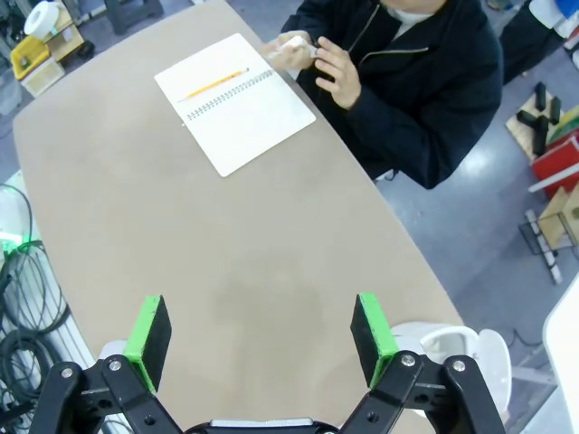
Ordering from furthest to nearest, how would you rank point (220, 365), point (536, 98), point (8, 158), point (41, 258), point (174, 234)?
point (536, 98)
point (8, 158)
point (41, 258)
point (174, 234)
point (220, 365)

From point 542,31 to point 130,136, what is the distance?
173.3 centimetres

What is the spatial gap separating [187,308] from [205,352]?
3.08 inches

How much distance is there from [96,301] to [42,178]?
0.287m

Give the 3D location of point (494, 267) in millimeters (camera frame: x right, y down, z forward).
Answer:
(1112, 226, 1534)

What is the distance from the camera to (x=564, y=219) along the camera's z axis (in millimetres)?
1250

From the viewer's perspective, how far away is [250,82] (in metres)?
0.609

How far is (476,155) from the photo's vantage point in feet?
5.461

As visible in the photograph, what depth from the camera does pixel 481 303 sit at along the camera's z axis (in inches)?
58.47

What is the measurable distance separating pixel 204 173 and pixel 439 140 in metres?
0.442

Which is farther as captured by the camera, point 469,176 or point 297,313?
point 469,176

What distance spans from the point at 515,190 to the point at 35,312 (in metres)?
2.268

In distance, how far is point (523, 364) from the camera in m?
1.436

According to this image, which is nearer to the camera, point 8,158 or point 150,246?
point 150,246

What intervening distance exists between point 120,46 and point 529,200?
215.5 cm

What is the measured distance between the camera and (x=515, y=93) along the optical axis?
6.002 ft

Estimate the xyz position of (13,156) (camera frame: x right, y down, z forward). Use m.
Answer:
(-1.615, -0.402, 1.404)

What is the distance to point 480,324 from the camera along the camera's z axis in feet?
4.793

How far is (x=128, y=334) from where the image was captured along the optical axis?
499 mm

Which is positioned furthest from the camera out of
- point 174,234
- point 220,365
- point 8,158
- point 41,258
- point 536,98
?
point 536,98

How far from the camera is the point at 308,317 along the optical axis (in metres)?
0.530

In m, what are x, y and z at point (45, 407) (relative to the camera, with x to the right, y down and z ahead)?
(-0.068, 0.051, 0.063)

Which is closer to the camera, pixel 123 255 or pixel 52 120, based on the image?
pixel 123 255
